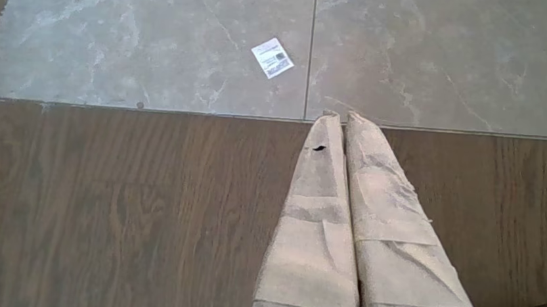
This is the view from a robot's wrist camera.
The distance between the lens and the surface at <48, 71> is 81 cm.
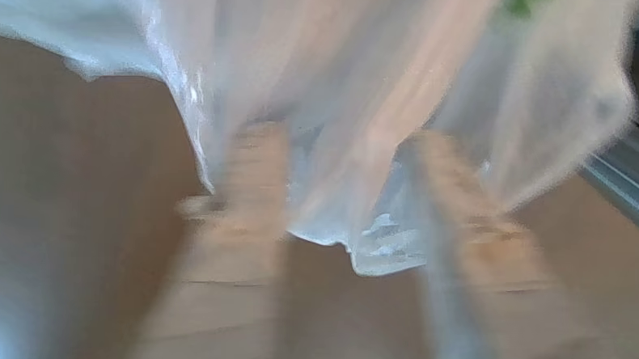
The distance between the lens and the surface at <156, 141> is 49 cm.
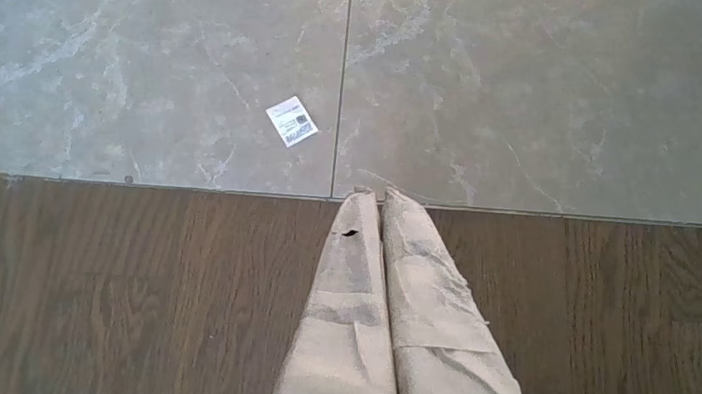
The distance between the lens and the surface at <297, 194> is 75 cm.
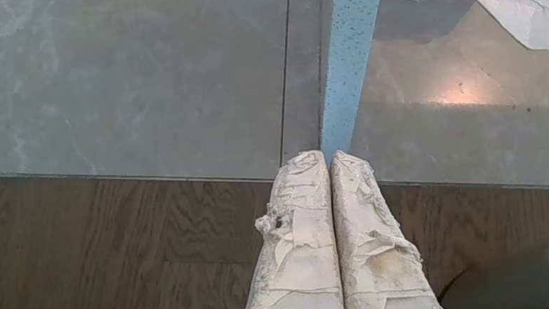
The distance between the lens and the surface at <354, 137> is 75 cm.
